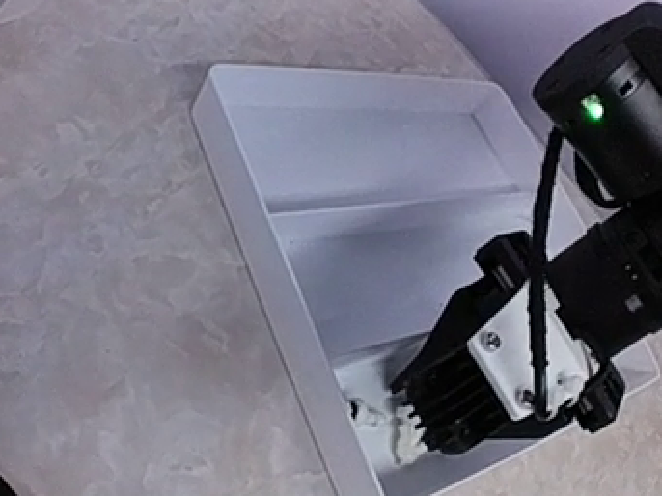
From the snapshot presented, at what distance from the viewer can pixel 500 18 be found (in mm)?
665

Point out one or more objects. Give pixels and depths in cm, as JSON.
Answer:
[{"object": "white tray", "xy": [334, 151], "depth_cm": 44.9}]

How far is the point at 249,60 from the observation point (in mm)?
459

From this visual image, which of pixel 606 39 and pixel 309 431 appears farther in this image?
pixel 309 431

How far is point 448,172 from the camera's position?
1.641 ft

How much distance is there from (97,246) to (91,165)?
0.051m

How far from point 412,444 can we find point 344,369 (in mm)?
55

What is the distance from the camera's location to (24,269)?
30.1cm

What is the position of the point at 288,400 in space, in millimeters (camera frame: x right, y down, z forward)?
(-21, 76, 336)

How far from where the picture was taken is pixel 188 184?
1.233 feet

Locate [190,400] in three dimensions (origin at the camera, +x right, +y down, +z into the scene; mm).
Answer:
(-66, 72, 310)

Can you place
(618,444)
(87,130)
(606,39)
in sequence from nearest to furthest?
(606,39) < (87,130) < (618,444)

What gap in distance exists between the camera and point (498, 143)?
1.778 feet

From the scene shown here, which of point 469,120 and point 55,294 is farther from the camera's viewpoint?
point 469,120

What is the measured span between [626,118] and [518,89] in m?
0.459

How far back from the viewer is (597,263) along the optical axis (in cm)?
29.1

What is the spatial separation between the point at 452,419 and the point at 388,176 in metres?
0.244

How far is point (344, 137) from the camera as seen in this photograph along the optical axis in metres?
0.462
